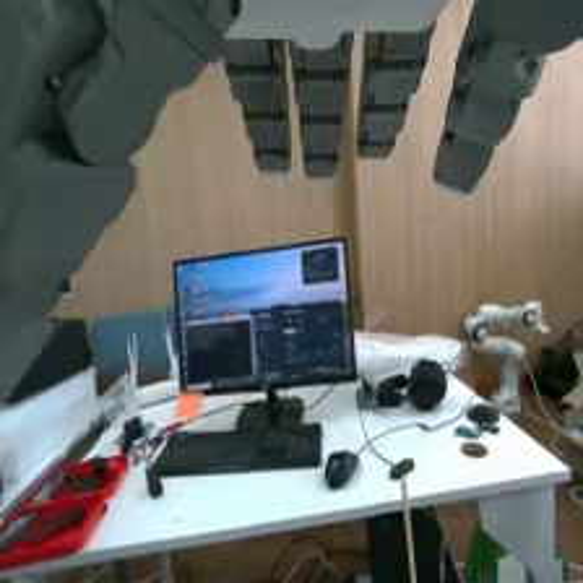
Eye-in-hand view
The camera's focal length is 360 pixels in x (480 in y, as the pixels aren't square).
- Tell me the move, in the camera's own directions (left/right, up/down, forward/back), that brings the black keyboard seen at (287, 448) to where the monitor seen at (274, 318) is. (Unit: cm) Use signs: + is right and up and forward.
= -4.3, 24.4, 16.4
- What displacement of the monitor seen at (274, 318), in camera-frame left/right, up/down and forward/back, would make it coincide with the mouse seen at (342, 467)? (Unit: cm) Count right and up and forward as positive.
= 16.7, -23.2, -29.2
